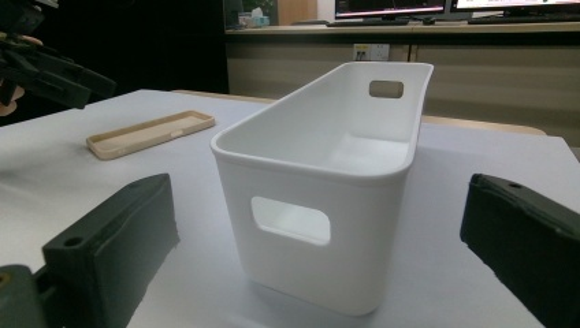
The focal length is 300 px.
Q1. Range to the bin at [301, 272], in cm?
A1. roughly 16.0 cm

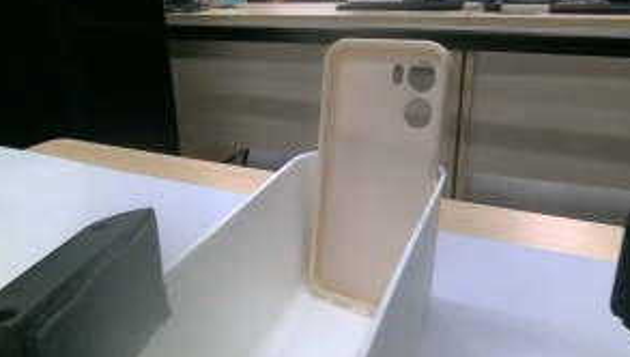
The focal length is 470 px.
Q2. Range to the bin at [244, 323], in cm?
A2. roughly 25.9 cm

